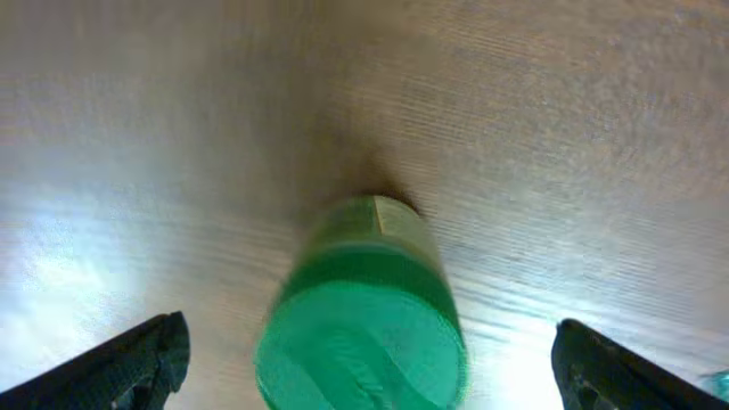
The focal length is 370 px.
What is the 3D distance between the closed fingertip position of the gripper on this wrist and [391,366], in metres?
0.02

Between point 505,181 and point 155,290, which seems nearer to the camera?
point 505,181

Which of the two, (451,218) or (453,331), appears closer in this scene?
(453,331)

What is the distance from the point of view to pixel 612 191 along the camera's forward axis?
17.3 cm

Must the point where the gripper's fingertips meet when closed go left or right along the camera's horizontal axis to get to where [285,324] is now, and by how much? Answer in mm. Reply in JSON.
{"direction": "left", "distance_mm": 22}

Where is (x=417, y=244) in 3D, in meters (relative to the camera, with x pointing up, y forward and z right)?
(-0.015, 0.141, 0.021)

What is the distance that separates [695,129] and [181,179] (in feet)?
0.79

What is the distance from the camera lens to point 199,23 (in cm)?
16.2

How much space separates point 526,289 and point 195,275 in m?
0.18

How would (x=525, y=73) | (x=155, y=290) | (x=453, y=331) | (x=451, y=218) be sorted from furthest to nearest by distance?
(x=155, y=290), (x=451, y=218), (x=525, y=73), (x=453, y=331)

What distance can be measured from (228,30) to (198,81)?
0.088 feet

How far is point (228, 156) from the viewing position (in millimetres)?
180

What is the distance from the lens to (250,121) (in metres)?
0.17

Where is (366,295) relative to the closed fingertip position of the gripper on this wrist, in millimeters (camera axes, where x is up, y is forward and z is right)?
(9, 8, 2)

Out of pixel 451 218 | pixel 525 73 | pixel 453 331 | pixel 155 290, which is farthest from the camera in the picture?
pixel 155 290

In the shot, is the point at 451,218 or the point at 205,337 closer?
the point at 451,218

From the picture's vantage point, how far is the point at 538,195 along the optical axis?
0.577 feet

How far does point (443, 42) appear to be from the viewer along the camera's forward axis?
15.8cm

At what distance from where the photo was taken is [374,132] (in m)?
0.17

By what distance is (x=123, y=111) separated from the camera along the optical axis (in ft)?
0.58

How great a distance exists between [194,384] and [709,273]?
289 mm

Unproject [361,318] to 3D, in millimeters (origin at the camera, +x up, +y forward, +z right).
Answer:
(-33, 105, 0)

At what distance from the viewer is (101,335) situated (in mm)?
218

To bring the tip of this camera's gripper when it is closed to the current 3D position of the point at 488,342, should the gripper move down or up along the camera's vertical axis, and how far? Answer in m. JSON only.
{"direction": "down", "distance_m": 0.041}

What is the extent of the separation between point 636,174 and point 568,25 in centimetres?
7.5

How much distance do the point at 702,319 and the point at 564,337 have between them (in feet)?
0.54

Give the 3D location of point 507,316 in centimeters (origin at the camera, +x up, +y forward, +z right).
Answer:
(-6.0, 19.7, 7.8)
